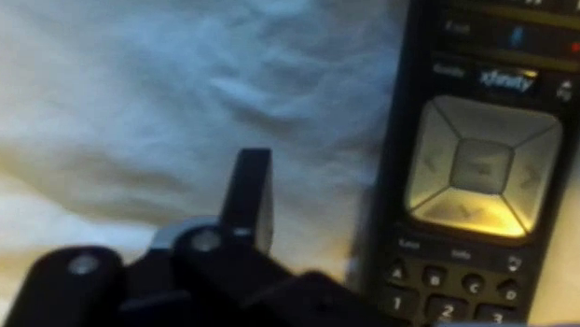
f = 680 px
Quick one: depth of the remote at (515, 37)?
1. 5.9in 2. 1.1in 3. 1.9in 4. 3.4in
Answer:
1
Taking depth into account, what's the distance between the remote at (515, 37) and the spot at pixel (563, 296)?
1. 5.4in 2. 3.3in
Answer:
2
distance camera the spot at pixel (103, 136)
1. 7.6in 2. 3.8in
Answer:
1
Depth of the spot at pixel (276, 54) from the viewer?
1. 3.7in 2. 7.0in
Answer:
2
